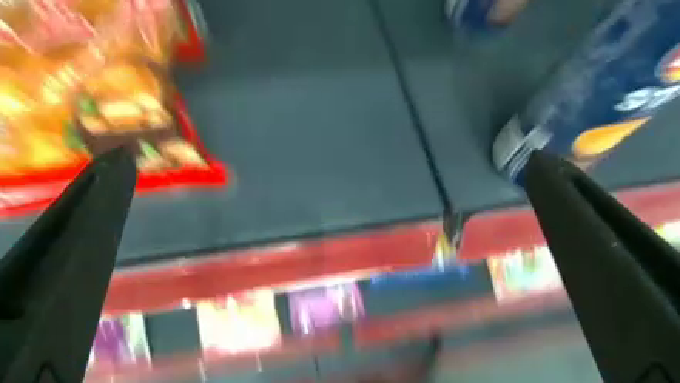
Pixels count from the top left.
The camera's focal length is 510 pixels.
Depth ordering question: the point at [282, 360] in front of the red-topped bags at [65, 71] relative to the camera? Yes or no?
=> no
